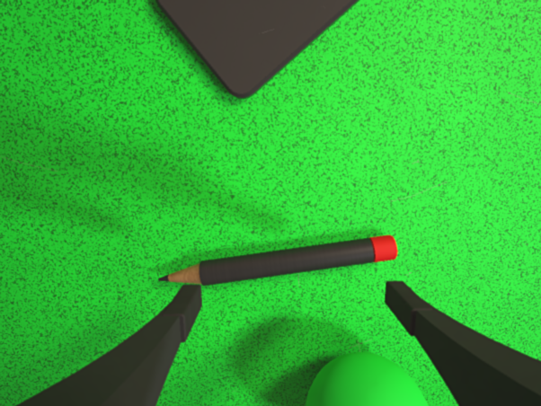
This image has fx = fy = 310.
Operator: Which side of the fingers is the marker on, and how far over?
Robot: Left: 0.001 m.
Operator: What is the vertical displacement of the ball from the gripper axis in the gripper's own frame?
[A] down: 0.062 m
[B] up: 0.062 m
Robot: [A] down: 0.062 m
Operator: Would the marker remain out ahead of the end effector after it moves 0.02 m forward?
[A] Yes
[B] No
Robot: [A] Yes
Operator: Could you work out the full three-part move from my fingertips to the surface at [104, 207]?
[A] right: 0.112 m, down: 0.032 m, forward: 0.058 m
[B] left: 0.112 m, down: 0.032 m, forward: 0.058 m
[C] right: 0.112 m, up: 0.032 m, forward: 0.058 m
[D] left: 0.112 m, up: 0.032 m, forward: 0.058 m
Robot: [D] left: 0.112 m, up: 0.032 m, forward: 0.058 m
